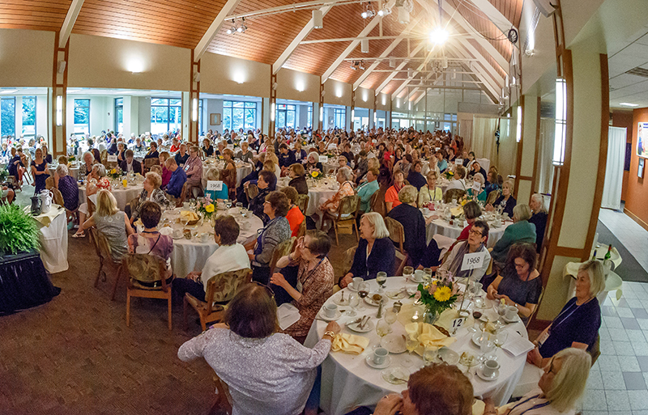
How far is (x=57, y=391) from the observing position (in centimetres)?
361

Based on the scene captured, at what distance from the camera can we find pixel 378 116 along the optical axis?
34094 mm

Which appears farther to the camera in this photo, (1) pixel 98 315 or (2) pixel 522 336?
(1) pixel 98 315

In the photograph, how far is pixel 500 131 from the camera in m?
15.7

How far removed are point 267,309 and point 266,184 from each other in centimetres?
399

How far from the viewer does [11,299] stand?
4859 millimetres

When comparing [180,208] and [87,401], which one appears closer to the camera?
[87,401]

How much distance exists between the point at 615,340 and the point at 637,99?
245 inches

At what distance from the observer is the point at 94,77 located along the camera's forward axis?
12.6 meters

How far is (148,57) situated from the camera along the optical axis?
44.9 ft

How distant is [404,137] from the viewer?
807 inches

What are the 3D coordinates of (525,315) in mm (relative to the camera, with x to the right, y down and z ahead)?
(1562, 836, 3652)

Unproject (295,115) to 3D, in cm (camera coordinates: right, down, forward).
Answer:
(-197, -633, 3228)

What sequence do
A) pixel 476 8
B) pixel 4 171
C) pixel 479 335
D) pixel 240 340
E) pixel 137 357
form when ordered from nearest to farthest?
pixel 240 340 → pixel 479 335 → pixel 137 357 → pixel 4 171 → pixel 476 8

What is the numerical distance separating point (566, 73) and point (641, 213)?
317 inches

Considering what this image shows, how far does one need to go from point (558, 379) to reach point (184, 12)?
1324 cm

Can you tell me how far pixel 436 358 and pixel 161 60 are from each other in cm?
1364

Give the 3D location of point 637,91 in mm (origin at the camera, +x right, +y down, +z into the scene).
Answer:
(5169, -1908, 7750)

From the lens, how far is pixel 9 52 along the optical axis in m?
10.8

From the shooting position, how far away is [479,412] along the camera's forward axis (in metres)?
2.35

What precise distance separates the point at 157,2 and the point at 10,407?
1101 cm

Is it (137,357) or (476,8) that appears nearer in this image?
(137,357)

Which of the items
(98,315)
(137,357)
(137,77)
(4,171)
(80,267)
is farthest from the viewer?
(137,77)
